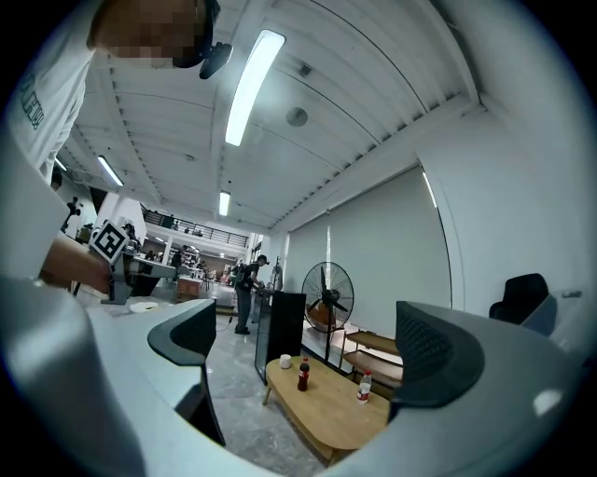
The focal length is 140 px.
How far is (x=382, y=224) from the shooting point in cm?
164.0

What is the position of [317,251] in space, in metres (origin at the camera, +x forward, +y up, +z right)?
(2.752, -0.299, 0.334)

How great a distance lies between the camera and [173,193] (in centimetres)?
293.7

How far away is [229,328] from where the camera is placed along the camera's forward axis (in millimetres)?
2476

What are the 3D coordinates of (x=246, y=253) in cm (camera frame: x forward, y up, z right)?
(502.5, -66.8, -200.2)

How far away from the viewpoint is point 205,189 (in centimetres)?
281.2

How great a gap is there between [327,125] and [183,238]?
5571 mm

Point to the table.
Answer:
(326, 411)

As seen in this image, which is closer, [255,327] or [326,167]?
[326,167]

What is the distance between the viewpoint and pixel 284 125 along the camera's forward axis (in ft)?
4.79

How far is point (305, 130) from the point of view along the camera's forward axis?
1522 mm

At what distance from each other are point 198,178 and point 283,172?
183.1 centimetres

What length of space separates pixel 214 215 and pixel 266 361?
4122mm

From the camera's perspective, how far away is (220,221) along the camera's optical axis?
13.577 ft

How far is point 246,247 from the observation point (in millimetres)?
5072

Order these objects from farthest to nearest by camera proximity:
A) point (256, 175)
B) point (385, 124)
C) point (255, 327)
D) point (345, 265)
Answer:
point (255, 327)
point (256, 175)
point (345, 265)
point (385, 124)

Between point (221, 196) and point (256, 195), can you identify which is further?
point (256, 195)

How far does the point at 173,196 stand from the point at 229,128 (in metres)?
3.41
